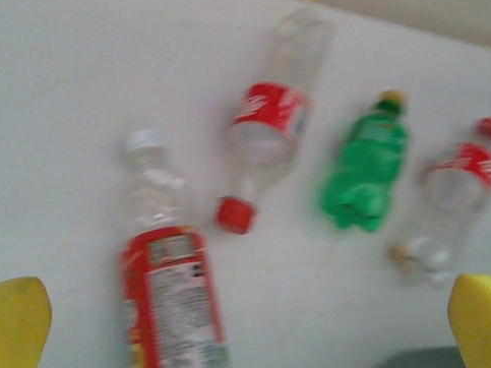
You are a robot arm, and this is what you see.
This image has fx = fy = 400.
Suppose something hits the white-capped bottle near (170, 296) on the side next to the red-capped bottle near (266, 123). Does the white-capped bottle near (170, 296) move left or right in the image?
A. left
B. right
A. left
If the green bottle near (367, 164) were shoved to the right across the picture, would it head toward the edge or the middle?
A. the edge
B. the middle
A. the edge
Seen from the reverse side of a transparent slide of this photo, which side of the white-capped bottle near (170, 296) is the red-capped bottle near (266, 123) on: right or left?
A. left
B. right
A. left
